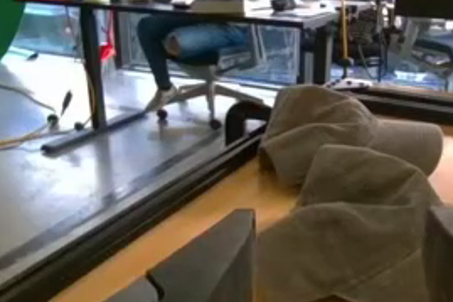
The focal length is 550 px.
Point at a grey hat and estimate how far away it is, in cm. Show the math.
Location: (317, 117)
Opposite edges: (265, 135), (442, 135)
Span in the image = 442 − 265 = 177 px
Actual span ≈ 18.7 cm
Depth = focal length × actual span ÷ span in the image = 550 × 18.7 ÷ 177 = 58.1 cm
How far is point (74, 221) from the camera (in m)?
2.36
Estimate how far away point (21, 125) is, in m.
3.45
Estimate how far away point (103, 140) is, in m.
3.29
